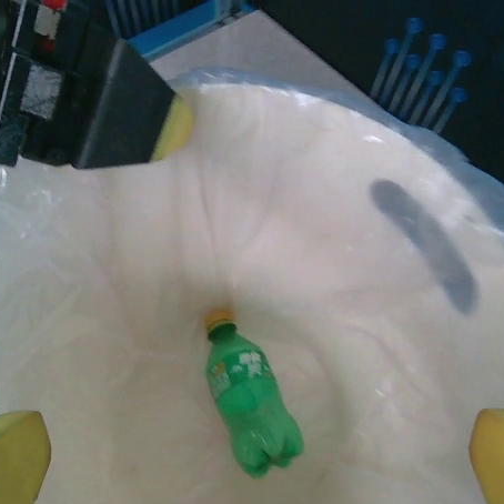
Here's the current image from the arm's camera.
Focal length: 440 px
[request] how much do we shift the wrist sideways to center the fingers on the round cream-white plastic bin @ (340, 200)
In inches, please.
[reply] right 2.1
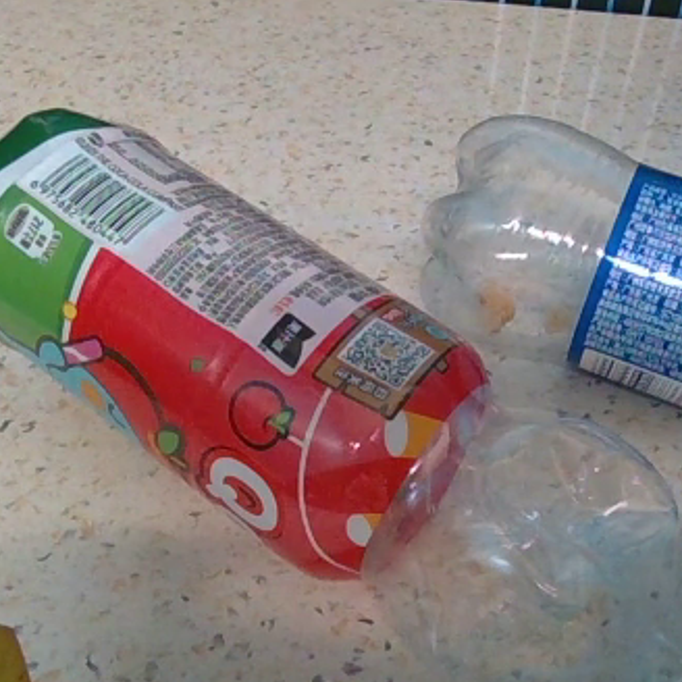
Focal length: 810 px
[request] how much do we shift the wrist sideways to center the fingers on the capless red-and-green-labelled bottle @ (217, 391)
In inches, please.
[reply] left 1.6
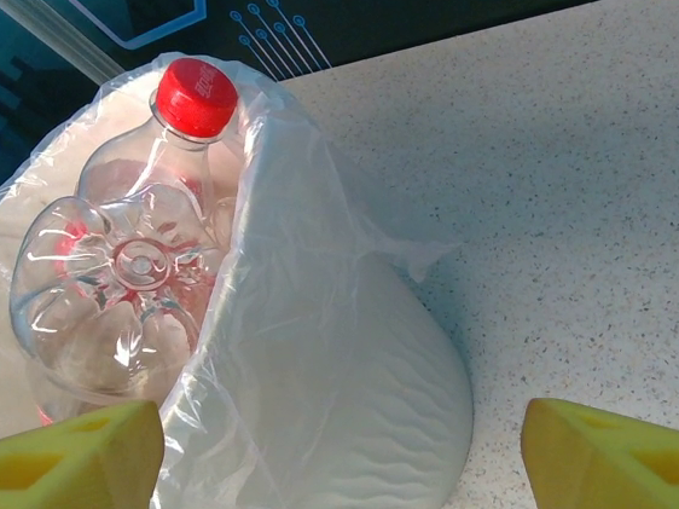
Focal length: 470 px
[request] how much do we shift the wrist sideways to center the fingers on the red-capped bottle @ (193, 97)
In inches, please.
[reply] left 2.2
